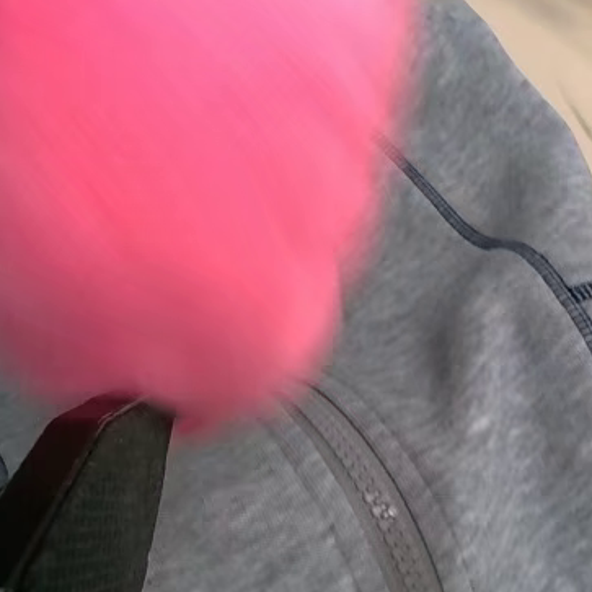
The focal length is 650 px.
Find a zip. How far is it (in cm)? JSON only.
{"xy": [356, 465], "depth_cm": 17.0}
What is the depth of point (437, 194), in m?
0.230
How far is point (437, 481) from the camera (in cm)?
16.6
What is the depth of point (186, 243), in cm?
7.8
